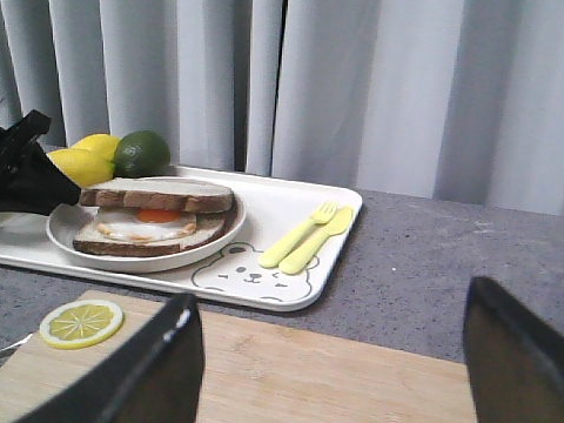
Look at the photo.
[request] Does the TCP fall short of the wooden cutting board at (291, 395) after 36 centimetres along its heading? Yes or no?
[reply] No
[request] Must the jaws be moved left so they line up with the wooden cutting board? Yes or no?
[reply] Yes
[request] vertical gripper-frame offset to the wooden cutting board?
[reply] 20.7 centimetres down
